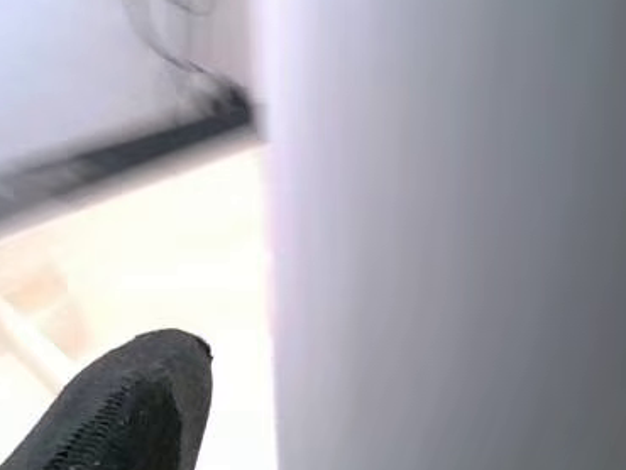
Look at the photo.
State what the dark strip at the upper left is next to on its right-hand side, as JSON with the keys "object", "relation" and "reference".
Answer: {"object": "dark strip", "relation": "next to", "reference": "large grey surface"}
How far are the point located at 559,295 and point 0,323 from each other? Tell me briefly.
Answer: The distance is about 34.0 centimetres.
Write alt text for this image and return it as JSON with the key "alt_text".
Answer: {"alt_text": "Blurry close-up with a large smooth grey surface filling the right side, a dark ridged fingertip at the lower left, and a bright, overexposed background."}
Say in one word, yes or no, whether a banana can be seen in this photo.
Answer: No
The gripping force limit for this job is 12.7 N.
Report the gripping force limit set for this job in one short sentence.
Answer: The gripping force limit is 12.7 N.
